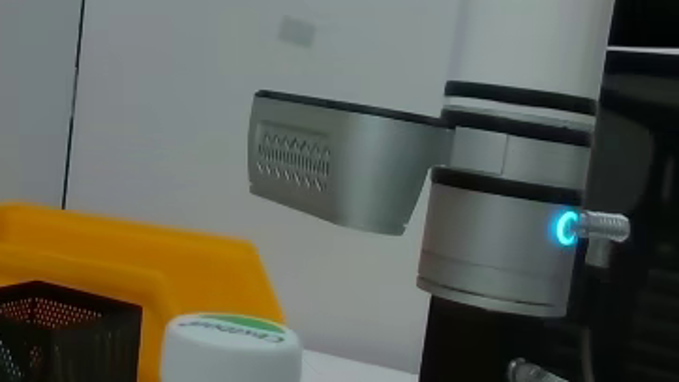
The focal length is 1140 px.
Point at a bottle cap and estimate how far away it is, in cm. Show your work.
Pixel: (229, 367)
Opposite edges: (161, 365), (300, 372)
Size in the image = sqrt((300 - 161)^2 + (372 - 365)^2) = 139 px
Actual size: about 3.1 cm
Depth = focal length * actual size / size in the image = 1140 * 3.1 / 139 = 25.4 cm
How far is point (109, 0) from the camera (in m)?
0.99
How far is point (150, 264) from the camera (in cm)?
72.4
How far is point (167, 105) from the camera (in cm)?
97.7
